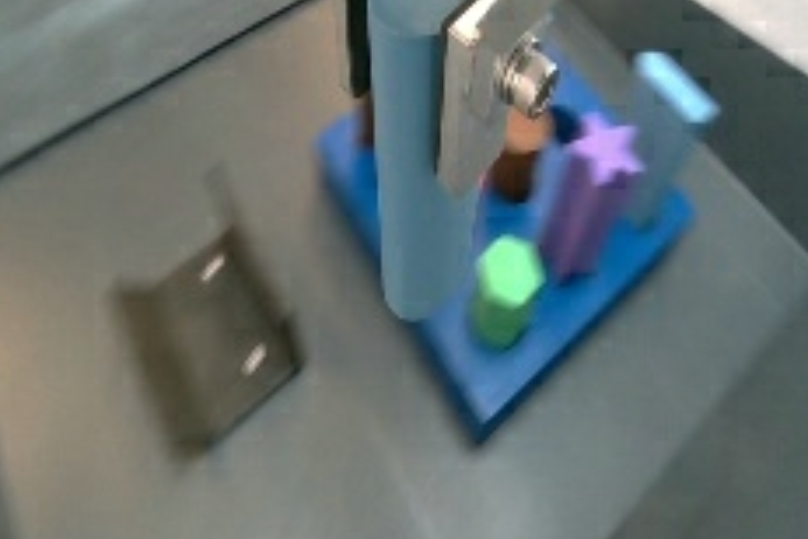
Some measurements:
After releasing the fixture, which way in the camera image should the wrist move to get to the green peg near x=508, y=292, left or right?
(A) right
(B) left
Answer:
(A)
If someone pokes the right side of the purple star peg near x=596, y=166 from the camera's perspective, does it slide closer or farther with respect to the fixture?
(A) farther
(B) closer
Answer:
(B)
